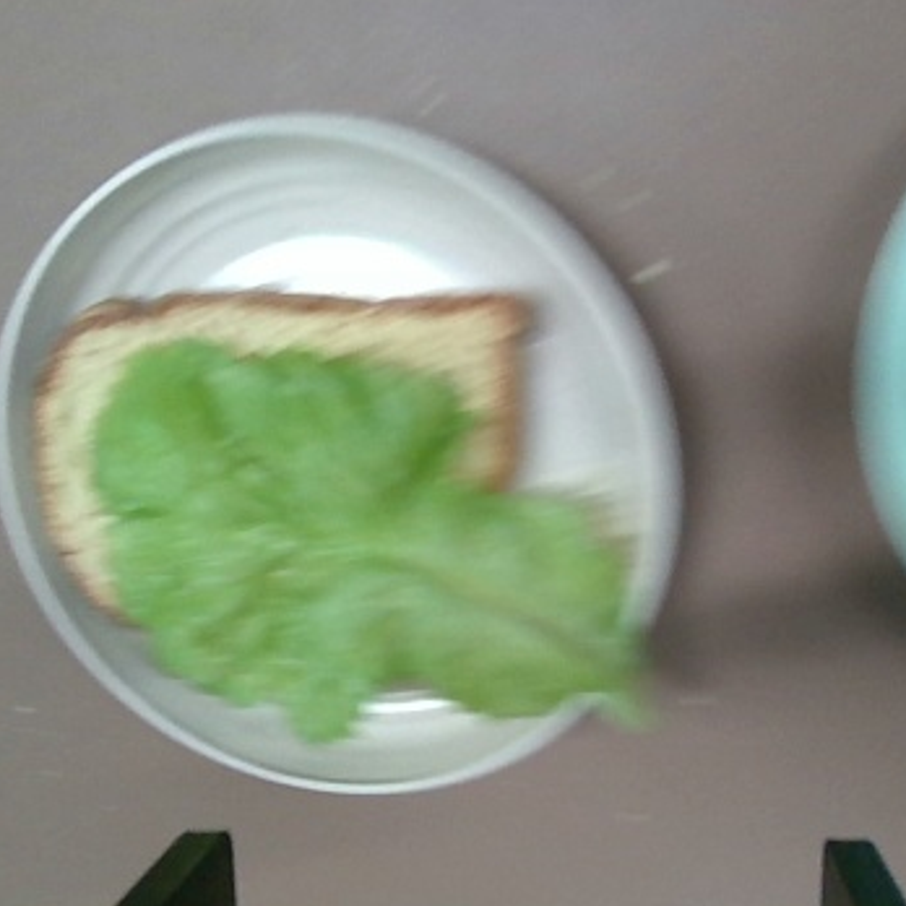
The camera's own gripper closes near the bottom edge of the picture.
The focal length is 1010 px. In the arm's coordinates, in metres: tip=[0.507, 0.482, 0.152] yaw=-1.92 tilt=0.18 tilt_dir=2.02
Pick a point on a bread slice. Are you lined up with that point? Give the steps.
Bread slice: at (462, 337)
Going straight down, the gripper lands at: (621, 592)
Offset right in the picture ≈ -0.044 m
Offset up in the picture ≈ 0.072 m
Picture right, in the arm's axes = (cos(yaw), sin(yaw)) = (cos(-1.92), sin(-1.92)) = (-0.342, -0.940)
Picture up, in the arm's axes = (-sin(yaw), cos(yaw)) = (0.940, -0.342)
Move = offset right · picture right + offset up · picture up = -0.044 · (-0.342, -0.940) + 0.072 · (0.940, -0.342) = (0.083, 0.017) m
Target = tip + move = (0.507, 0.482) + (0.083, 0.017) = (0.590, 0.499) m
Distance to move = √(0.083² + 0.017²) = 0.085 m
Lined up (within 0.02 m)? 0.085 ≥ 0.02, so no
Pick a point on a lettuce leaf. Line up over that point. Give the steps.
Lettuce leaf: at (313, 563)
Going straight down, the gripper lands at: (621, 592)
Offset right in the picture ≈ -0.087 m
Offset up in the picture ≈ 0.010 m
Picture right, in the arm's axes = (cos(yaw), sin(yaw)) = (cos(-1.92), sin(-1.92)) = (-0.342, -0.940)
Picture up, in the arm's axes = (-sin(yaw), cos(yaw)) = (0.940, -0.342)
Move = offset right · picture right + offset up · picture up = -0.087 · (-0.342, -0.940) + 0.010 · (0.940, -0.342) = (0.039, 0.078) m
Target = tip + move = (0.507, 0.482) + (0.039, 0.078) = (0.546, 0.560) m
Distance to move = √(0.039² + 0.078²) = 0.087 m
Lined up already (within 0.02 m)? 0.087 ≥ 0.02, so no
